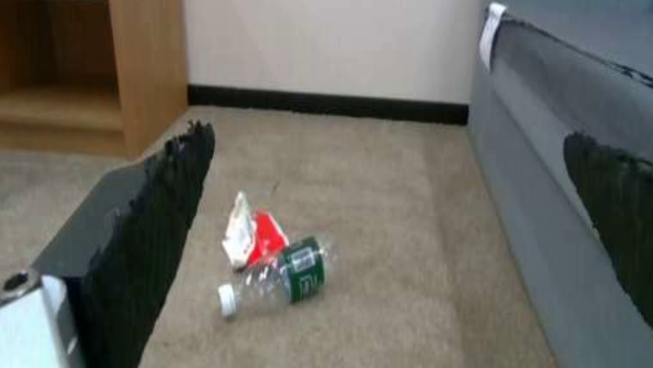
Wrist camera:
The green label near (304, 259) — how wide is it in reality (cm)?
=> 5.3 cm wide.
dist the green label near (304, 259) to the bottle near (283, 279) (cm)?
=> Around 3.6 cm.
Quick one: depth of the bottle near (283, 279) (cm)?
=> That's 60.8 cm.
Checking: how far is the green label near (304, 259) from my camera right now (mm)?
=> 616 mm.
